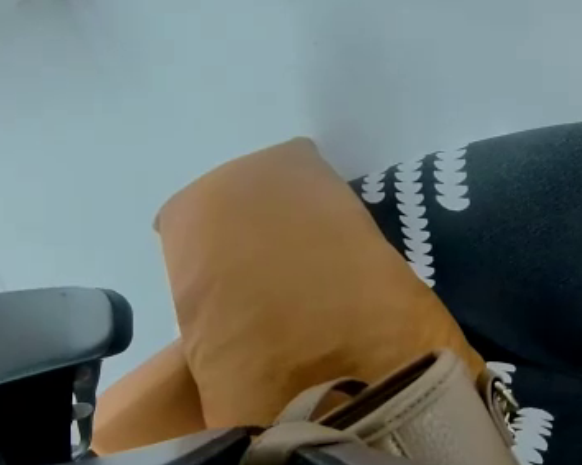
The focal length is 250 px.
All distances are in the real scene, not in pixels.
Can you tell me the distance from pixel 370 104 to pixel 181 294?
1.498ft

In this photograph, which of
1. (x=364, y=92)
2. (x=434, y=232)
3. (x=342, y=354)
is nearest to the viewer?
(x=342, y=354)

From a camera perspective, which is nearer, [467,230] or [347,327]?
[347,327]

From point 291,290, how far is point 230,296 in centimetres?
8.0

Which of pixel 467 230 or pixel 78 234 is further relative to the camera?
pixel 78 234

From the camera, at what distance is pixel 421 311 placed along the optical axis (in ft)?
0.999

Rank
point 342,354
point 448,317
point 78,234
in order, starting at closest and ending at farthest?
point 342,354, point 448,317, point 78,234

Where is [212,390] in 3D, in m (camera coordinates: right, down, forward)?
(-0.103, 0.209, 0.277)

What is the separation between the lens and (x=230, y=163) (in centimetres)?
45.2

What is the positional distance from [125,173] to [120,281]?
50.4cm

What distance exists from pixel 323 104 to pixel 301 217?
291mm

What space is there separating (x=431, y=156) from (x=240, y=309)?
376 millimetres

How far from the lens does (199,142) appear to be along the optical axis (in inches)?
34.54

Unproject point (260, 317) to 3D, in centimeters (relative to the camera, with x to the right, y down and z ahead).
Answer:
(-3.6, 10.4, 29.0)

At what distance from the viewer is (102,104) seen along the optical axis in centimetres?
98.0

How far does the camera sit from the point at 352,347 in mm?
272

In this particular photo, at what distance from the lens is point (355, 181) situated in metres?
0.506

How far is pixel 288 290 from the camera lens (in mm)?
303

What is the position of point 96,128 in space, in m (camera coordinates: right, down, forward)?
(-0.853, -0.533, 0.959)

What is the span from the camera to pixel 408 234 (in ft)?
1.349

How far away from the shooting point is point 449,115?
36.0 centimetres

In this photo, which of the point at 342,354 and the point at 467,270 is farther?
the point at 467,270

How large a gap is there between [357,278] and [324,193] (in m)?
0.150
